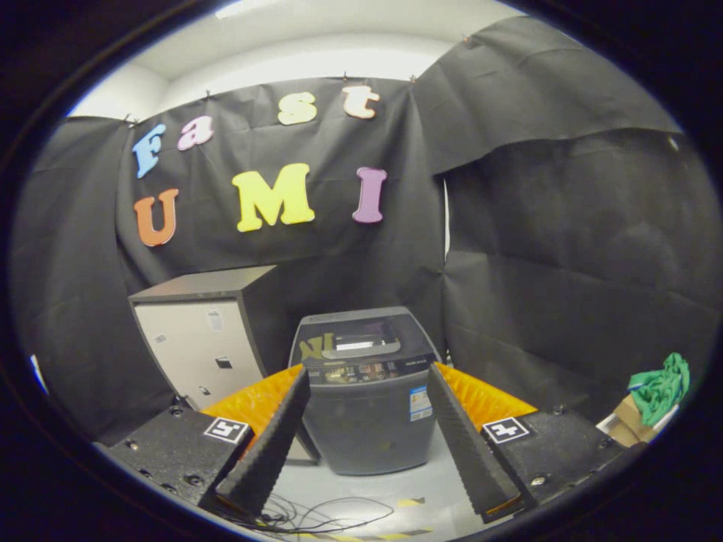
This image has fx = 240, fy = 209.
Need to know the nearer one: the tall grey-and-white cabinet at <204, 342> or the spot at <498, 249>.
Between the tall grey-and-white cabinet at <204, 342> and the spot at <498, 249>, the one more in the foreground is the tall grey-and-white cabinet at <204, 342>.

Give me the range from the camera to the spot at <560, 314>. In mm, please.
Along the camera's viewing axis, the spot at <560, 314> is 493 mm out.

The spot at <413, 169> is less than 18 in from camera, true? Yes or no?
no

